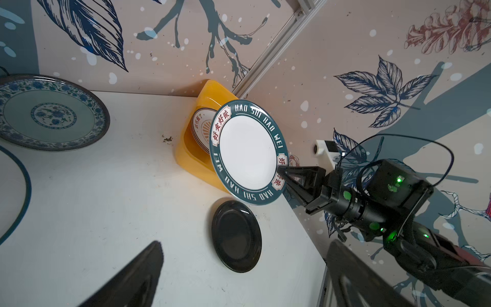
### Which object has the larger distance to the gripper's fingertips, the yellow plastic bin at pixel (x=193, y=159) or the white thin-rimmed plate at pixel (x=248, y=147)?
the yellow plastic bin

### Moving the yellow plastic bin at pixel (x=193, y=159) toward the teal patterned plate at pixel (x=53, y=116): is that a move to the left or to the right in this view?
left

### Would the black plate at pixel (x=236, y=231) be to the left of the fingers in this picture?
yep

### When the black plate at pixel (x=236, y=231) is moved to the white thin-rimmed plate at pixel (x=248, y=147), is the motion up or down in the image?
up

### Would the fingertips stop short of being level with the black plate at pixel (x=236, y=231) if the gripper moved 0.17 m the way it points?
yep

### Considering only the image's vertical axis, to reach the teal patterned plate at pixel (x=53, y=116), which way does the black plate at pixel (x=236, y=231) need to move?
up

